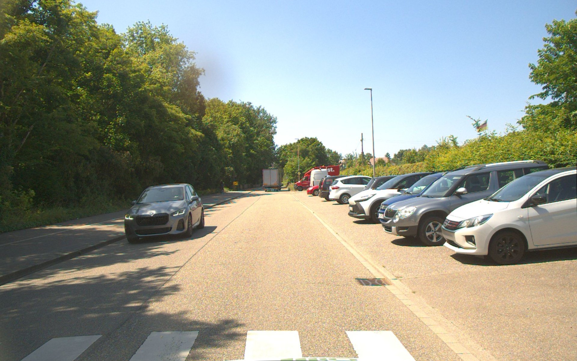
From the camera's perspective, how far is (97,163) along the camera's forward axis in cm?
2900

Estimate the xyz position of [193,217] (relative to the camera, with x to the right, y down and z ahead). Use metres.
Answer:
(-3.02, 1.17, 14.77)

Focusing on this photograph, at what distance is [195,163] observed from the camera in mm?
61513

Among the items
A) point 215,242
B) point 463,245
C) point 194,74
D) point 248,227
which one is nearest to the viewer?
point 463,245

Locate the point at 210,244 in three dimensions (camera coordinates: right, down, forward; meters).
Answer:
(-2.05, 1.58, 12.01)

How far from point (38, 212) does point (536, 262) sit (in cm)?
1777

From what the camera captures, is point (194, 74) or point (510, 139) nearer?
point (510, 139)

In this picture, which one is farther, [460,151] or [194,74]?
[194,74]

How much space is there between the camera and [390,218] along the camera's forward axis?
11.5m

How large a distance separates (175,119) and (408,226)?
38.9 metres

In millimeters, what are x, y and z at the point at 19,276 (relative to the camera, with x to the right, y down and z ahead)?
(-5160, 1780, 9151)

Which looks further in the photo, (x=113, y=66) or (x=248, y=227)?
(x=113, y=66)

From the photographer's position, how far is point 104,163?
98.7ft

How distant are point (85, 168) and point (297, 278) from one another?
2273 cm

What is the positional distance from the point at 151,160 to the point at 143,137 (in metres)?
3.05

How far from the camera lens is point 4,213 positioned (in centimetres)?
1774

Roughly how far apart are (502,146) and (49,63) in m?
22.9

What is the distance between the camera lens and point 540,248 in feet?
27.6

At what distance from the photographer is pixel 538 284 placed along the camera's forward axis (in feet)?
21.6

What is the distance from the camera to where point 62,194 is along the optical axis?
24.9 meters

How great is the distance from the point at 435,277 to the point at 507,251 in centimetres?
162

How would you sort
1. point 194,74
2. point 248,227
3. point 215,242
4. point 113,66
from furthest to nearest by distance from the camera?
point 194,74, point 113,66, point 248,227, point 215,242

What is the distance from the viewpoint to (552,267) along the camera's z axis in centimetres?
743
